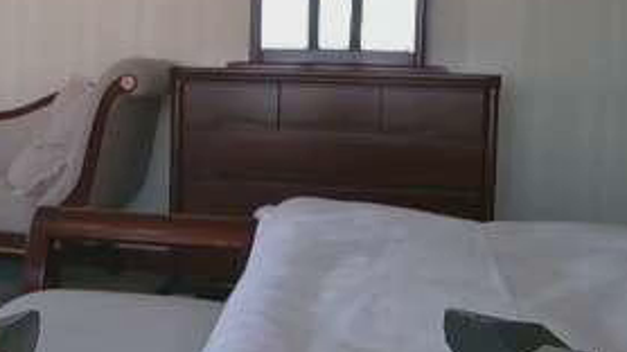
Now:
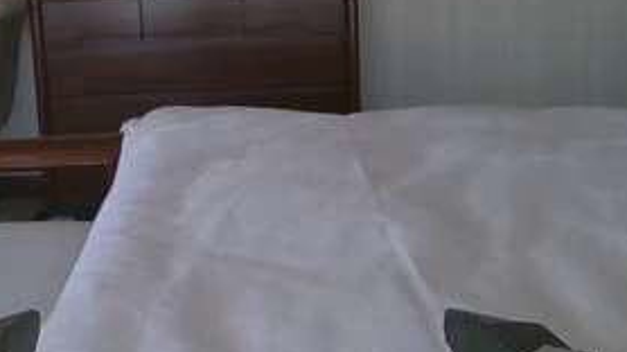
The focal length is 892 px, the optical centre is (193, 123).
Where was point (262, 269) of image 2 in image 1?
out of view
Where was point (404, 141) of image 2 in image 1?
[546, 254]
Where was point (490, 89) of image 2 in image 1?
out of view
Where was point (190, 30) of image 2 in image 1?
[326, 122]
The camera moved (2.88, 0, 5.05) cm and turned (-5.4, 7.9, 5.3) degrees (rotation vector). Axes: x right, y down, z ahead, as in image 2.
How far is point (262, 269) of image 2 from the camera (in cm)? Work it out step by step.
Match in image 1: out of view, so can't triangulate
Depth by eye ~ 77.5 cm
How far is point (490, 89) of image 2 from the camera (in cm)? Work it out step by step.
Match in image 1: out of view, so can't triangulate
Depth by eye ~ 347.2 cm
